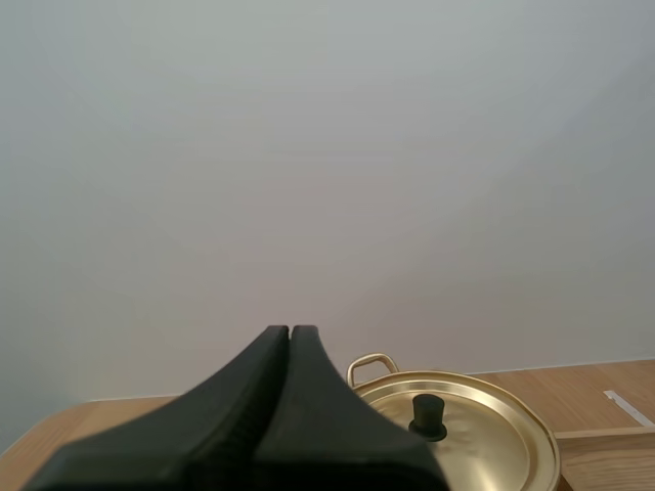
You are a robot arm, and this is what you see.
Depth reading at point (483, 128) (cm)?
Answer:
44.0
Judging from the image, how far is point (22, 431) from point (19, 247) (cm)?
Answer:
24.9
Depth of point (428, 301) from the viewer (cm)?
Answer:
48.5
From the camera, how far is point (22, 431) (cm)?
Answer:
51.5
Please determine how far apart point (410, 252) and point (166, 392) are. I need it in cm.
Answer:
35.7
